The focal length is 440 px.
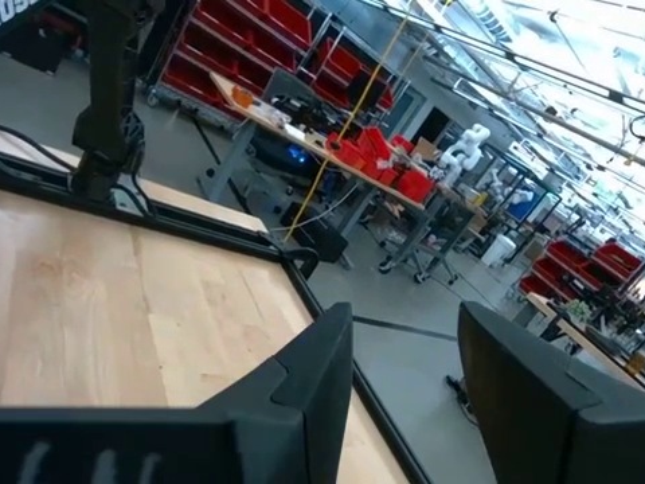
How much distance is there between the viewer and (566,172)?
195.75 inches

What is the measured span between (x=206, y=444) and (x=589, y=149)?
230.07 inches

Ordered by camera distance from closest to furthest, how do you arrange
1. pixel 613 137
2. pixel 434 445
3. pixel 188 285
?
pixel 188 285, pixel 434 445, pixel 613 137

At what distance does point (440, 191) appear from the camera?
3.604 metres

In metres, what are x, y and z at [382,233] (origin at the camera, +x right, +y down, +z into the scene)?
(0.671, -0.095, 4.777)

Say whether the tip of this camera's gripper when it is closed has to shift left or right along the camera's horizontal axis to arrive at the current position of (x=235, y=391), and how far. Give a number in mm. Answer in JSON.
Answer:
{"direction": "left", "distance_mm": 33}

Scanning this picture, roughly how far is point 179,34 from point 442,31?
124.10 inches

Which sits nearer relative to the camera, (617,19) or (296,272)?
(296,272)

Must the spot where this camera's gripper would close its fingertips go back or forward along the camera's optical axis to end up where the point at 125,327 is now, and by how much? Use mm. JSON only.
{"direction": "forward", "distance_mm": 418}

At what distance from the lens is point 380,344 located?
2814 millimetres

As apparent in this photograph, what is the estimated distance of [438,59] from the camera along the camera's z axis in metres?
5.531

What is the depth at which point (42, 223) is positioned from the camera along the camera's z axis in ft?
1.983

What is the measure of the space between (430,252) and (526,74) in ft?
8.978

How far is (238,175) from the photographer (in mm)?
3698

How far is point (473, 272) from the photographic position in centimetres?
496.9

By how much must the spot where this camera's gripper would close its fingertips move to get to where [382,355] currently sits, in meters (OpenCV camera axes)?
(0.360, 0.695, 2.597)

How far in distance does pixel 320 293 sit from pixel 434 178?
1.439m

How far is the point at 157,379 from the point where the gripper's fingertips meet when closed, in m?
0.446

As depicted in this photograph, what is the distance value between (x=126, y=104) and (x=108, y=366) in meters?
0.341

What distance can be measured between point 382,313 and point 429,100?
3.454 m

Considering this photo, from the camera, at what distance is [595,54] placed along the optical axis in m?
4.347

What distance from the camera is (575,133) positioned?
4.877m

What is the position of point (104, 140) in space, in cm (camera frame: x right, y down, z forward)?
(-29.9, -14.0, 62.5)

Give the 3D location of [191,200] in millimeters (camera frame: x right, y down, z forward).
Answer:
(-262, -83, 904)

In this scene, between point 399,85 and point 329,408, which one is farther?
point 399,85

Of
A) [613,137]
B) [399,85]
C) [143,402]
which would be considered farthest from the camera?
[399,85]

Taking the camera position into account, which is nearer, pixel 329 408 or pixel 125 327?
pixel 329 408
